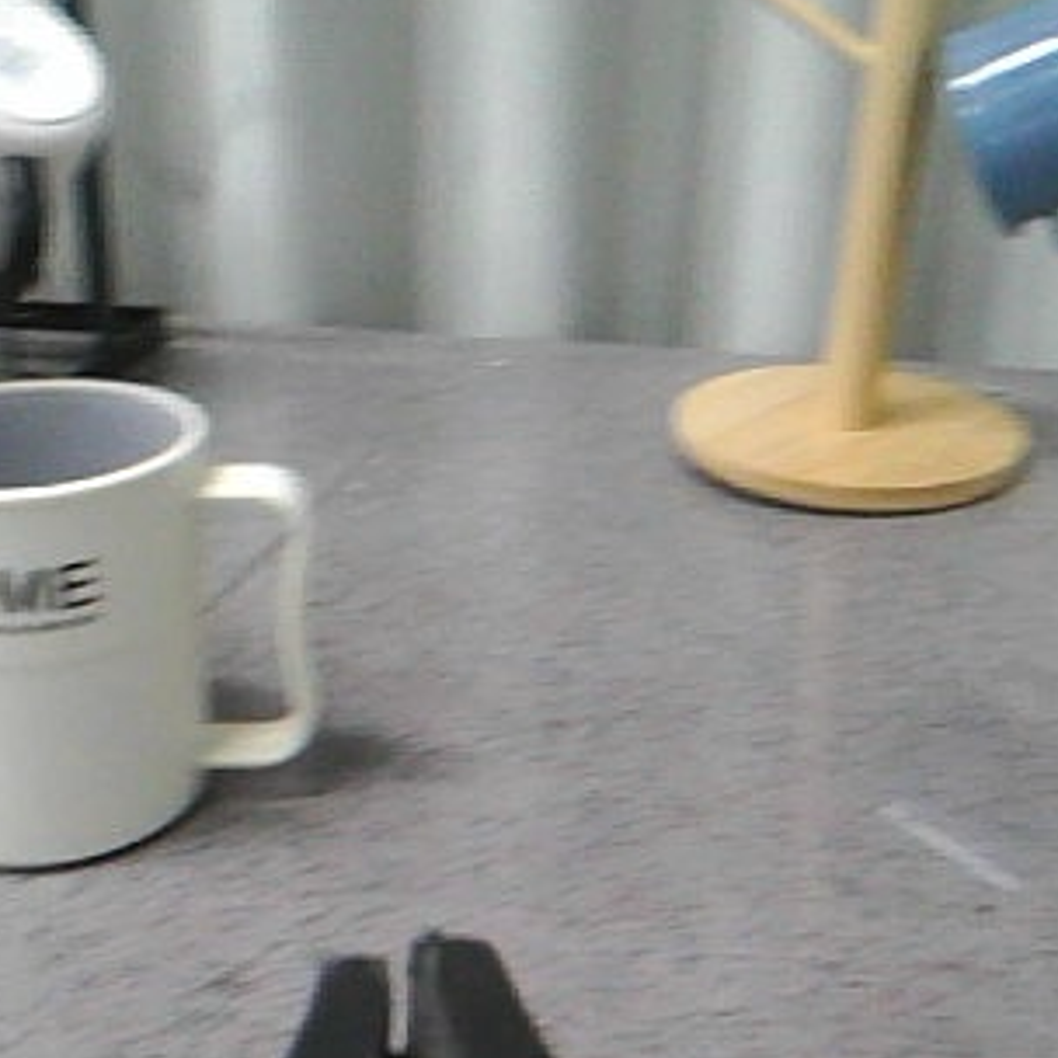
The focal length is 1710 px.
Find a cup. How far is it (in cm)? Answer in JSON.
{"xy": [19, 513], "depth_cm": 36.3}
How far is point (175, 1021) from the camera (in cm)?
35.3
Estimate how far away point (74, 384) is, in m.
0.424
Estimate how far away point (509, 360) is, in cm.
76.4
